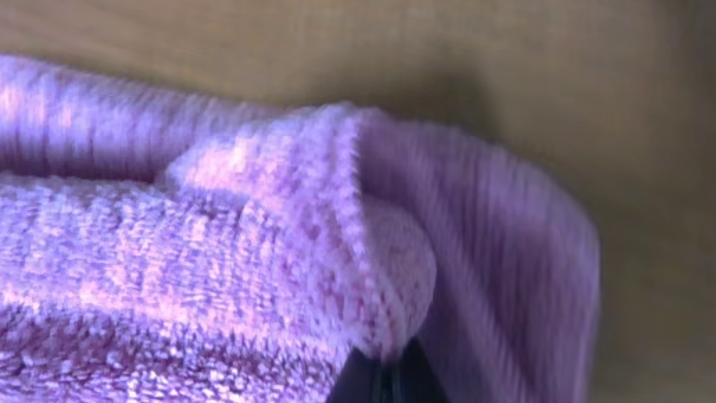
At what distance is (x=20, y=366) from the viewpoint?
120 mm

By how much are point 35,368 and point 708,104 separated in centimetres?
17.8

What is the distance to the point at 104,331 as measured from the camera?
11.8 cm

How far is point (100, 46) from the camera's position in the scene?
12.5 cm

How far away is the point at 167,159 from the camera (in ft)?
0.395

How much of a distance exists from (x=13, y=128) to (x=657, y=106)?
16.6 centimetres

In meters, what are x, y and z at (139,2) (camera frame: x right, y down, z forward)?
(-0.058, -0.053, 0.123)

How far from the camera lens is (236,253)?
0.112m

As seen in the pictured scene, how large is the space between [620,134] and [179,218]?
10.9cm

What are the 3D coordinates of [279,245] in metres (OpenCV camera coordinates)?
(-0.018, 0.010, 0.107)

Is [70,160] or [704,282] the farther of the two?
[70,160]

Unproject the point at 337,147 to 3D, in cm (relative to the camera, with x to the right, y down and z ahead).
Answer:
(-0.4, -1.2, 10.4)

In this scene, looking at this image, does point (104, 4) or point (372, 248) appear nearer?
point (372, 248)

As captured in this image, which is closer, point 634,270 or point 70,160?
point 634,270

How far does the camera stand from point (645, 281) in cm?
10.1

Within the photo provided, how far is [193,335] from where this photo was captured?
11.4 centimetres

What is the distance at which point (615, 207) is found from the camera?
0.335ft

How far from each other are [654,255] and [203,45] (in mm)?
123

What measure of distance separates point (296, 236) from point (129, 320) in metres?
0.051

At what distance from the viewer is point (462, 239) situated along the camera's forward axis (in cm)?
10.4
